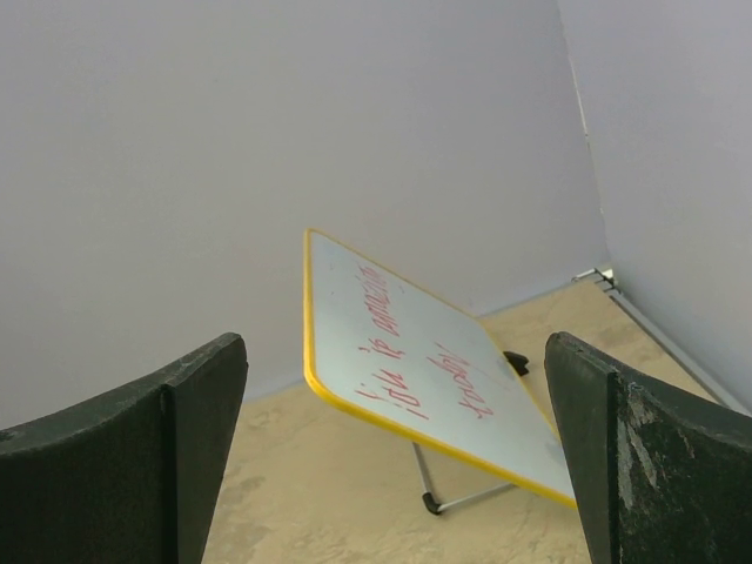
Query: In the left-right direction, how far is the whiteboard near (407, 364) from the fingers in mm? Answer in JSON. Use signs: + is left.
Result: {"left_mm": -7}
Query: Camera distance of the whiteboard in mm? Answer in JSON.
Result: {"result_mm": 417}
